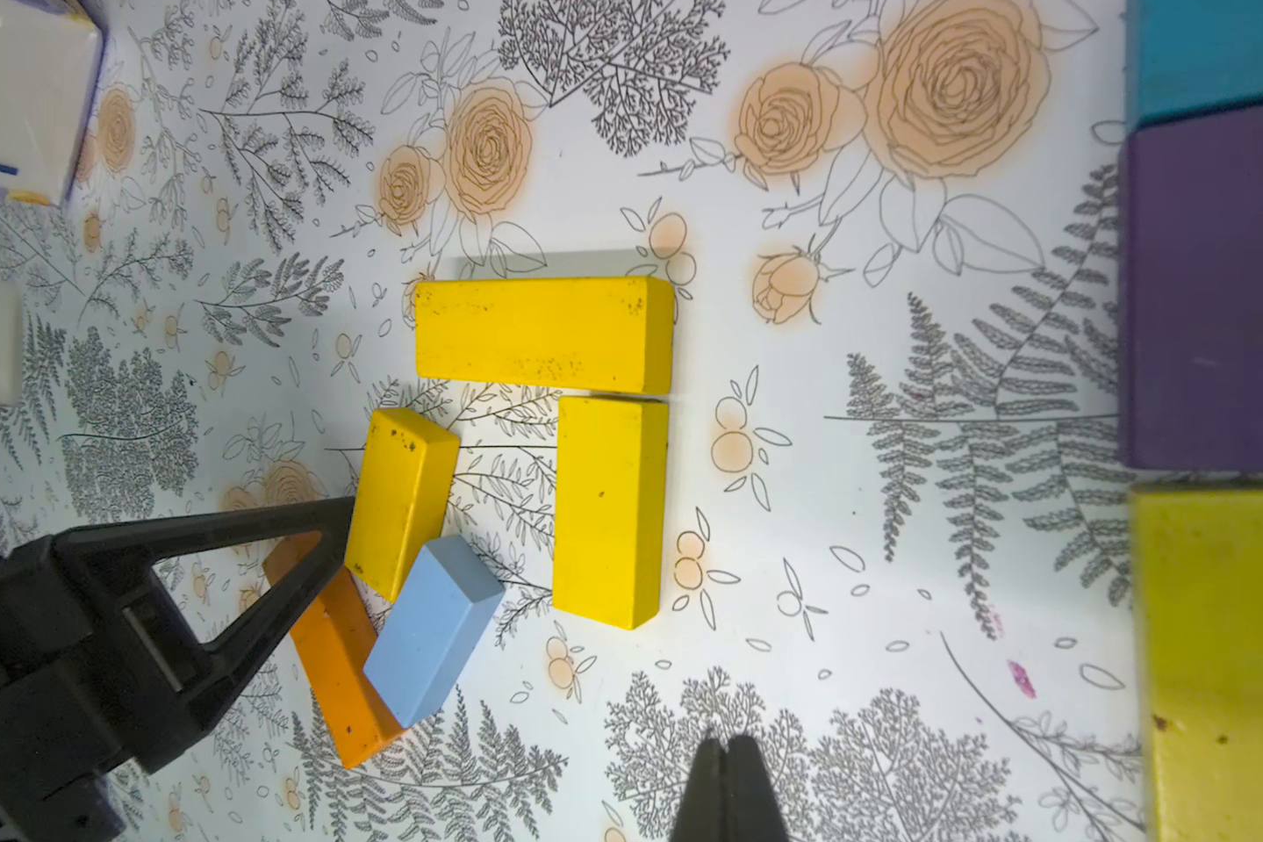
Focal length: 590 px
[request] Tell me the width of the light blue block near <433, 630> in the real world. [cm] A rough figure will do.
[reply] I'd put it at 3 centimetres.
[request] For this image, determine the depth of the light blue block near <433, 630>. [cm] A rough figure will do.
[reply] Approximately 20 centimetres.
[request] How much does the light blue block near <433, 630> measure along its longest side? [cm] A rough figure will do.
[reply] close to 6 centimetres
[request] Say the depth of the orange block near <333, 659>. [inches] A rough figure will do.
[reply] Depth: 9 inches.
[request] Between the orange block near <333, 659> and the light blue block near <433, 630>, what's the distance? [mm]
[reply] They're about 61 millimetres apart.
